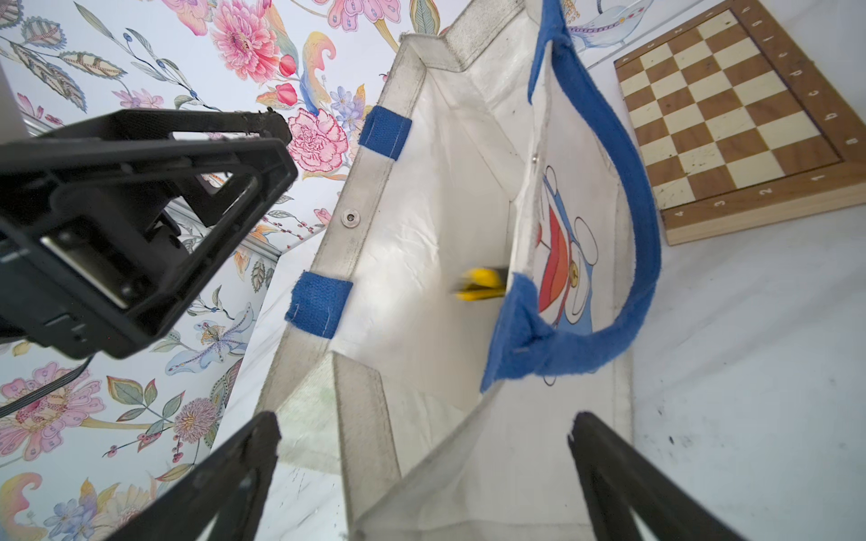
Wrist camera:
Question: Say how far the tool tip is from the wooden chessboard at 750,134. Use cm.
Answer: 34.5 centimeters

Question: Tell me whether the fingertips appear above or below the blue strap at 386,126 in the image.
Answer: below

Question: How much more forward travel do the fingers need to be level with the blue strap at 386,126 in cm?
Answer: 21.9 centimeters

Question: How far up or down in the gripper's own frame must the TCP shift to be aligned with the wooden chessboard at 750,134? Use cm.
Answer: up 6.3 centimeters

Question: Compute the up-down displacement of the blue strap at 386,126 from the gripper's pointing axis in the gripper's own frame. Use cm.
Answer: up 6.7 centimeters

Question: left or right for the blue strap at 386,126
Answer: left

